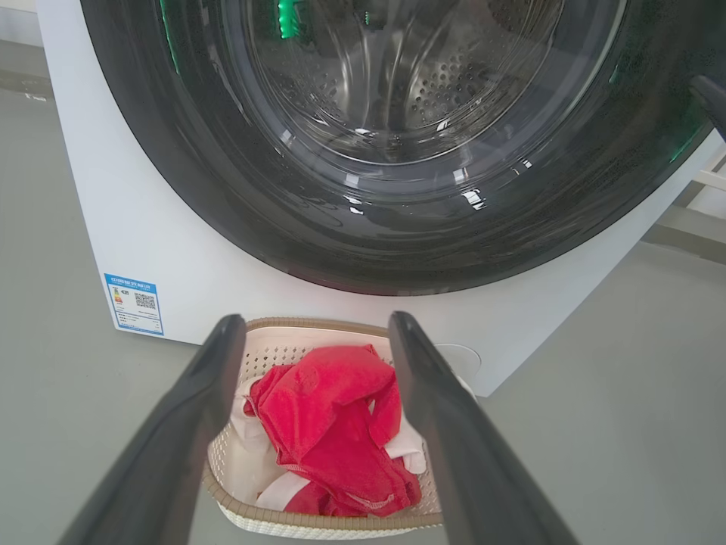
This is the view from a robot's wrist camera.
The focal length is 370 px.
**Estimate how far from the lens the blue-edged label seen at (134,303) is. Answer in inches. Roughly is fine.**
18 in

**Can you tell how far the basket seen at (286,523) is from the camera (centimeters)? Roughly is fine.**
30 cm

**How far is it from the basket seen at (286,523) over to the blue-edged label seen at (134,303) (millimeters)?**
331 mm

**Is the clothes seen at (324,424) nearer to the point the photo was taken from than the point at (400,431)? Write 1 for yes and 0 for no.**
1

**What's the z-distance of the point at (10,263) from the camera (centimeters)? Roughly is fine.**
50 cm

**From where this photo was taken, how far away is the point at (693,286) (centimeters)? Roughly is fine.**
135 cm

